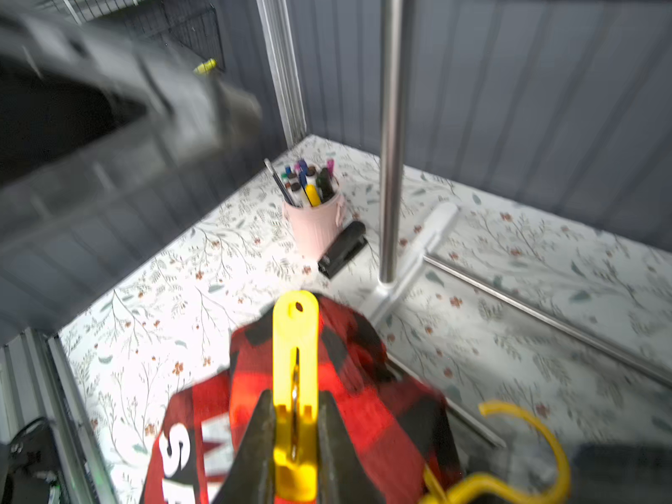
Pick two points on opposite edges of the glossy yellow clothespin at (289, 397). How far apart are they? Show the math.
True size ≈ 1.3 cm
Edges: (273, 397), (318, 397)
Apparent size = 318 − 273 = 45 px
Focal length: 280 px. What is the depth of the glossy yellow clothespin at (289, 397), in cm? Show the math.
Depth = focal length × true size ÷ apparent size = 280 × 1.3 ÷ 45 = 8.1 cm
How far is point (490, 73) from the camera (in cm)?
42.1
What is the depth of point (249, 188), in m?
0.69
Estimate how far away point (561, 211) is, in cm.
46.6
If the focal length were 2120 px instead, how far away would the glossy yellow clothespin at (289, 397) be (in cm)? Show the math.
Depth = focal length × true size ÷ apparent size = 2120 × 1.3 ÷ 45 = 61.2 cm
